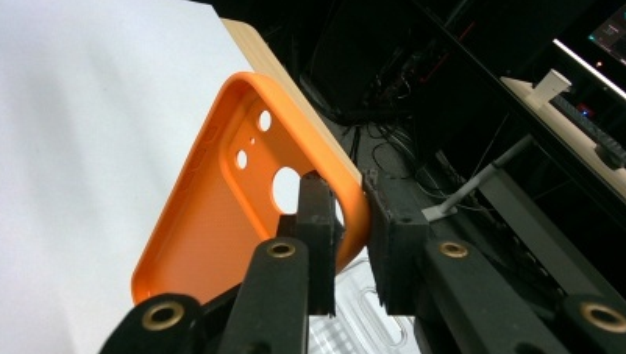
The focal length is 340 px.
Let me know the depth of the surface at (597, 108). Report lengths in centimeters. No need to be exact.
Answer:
126 centimeters.
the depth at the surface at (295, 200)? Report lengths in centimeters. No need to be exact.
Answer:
42 centimeters.
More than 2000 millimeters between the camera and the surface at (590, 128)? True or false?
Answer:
False.
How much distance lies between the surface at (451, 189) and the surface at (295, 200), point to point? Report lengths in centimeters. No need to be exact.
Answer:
174 centimeters.
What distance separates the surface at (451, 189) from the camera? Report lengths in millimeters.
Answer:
1952 millimeters.
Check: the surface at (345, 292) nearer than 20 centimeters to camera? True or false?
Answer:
False.
